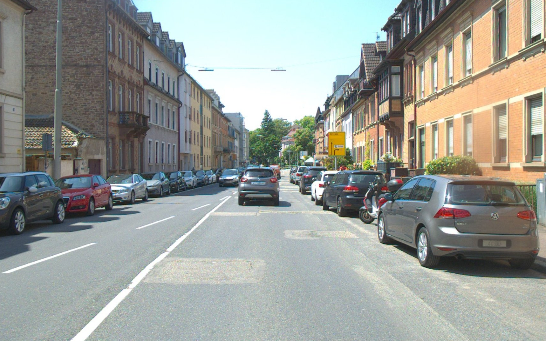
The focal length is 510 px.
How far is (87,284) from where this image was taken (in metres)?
7.26

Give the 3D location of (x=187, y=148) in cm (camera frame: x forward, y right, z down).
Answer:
(5780, -960, -242)

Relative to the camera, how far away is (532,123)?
15.5m

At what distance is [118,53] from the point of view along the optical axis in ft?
114

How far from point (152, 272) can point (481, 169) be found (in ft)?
49.4

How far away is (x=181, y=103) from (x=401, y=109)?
29506 mm

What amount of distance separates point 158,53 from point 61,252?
36256mm

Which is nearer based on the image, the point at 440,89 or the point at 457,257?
the point at 457,257

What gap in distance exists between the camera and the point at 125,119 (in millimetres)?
36458

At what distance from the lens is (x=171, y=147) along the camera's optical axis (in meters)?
51.3

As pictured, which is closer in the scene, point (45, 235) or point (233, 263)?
point (233, 263)

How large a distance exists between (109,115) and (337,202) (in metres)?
20.9

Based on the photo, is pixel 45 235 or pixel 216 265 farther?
pixel 45 235

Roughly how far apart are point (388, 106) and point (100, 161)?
59.7ft

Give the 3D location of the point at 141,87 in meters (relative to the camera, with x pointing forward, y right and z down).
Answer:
(40.74, -10.48, -6.33)

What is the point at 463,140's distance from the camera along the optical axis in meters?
21.3

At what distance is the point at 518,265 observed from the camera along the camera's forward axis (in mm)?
8209

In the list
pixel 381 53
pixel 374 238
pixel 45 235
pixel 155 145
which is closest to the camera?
pixel 374 238

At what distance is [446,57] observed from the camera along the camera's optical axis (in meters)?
23.5

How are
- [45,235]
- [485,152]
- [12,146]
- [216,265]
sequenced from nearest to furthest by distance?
[216,265]
[45,235]
[485,152]
[12,146]

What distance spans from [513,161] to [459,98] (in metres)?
5.80

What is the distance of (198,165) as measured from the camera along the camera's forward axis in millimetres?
68986

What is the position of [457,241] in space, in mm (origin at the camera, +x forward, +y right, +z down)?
(7699, 2753, 1012)
